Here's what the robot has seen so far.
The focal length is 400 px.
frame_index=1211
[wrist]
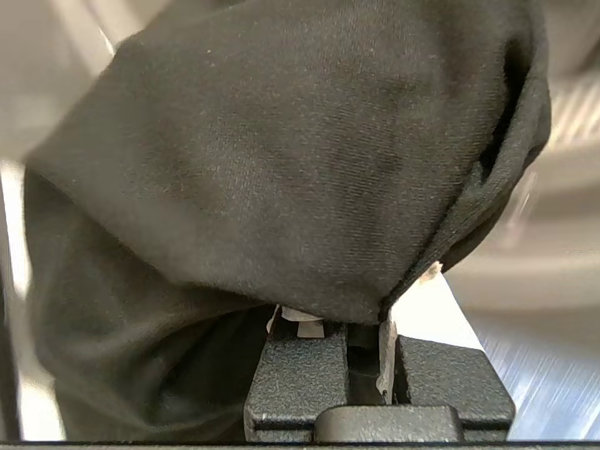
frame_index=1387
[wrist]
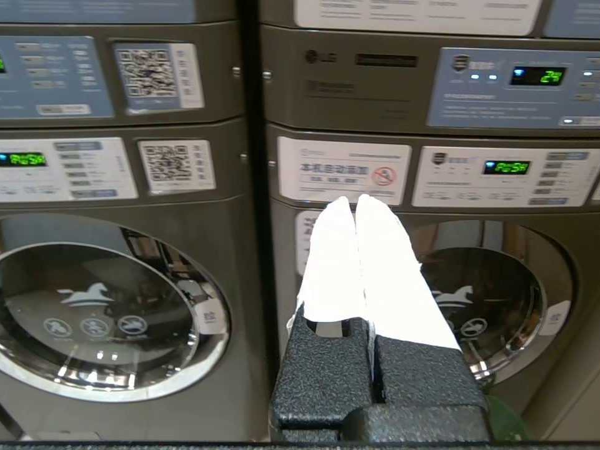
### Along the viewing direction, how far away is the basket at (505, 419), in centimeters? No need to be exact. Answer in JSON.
{"result_cm": 94}

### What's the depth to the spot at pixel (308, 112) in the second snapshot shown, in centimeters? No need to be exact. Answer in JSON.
{"result_cm": 55}

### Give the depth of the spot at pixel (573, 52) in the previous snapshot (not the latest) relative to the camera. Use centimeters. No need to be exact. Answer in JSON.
{"result_cm": 21}

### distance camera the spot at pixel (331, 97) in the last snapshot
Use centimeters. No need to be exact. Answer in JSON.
{"result_cm": 53}

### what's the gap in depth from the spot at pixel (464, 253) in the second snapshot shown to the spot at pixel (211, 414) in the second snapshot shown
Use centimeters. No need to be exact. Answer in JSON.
{"result_cm": 35}

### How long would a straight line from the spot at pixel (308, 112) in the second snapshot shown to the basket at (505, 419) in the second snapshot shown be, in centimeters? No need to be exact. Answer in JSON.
{"result_cm": 87}

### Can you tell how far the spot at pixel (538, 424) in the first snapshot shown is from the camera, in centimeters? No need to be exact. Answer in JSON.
{"result_cm": 27}

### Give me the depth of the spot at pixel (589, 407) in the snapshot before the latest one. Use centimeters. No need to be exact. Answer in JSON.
{"result_cm": 26}

